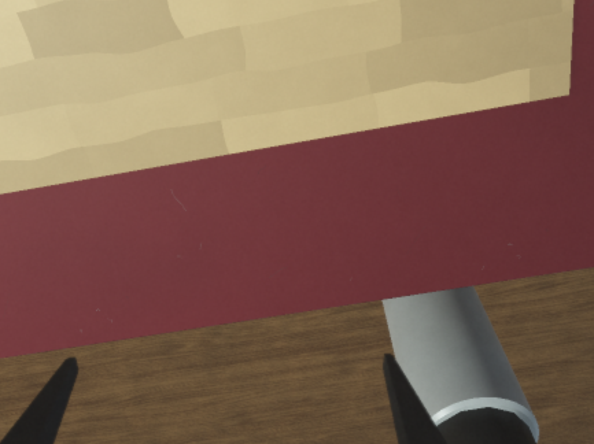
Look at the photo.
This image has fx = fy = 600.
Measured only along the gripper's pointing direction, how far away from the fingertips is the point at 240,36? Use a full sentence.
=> Moving straight along its axis, the tool tip reaches the level of the point at 240,36 after 204 millimetres.
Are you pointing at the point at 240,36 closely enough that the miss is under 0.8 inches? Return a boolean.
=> false
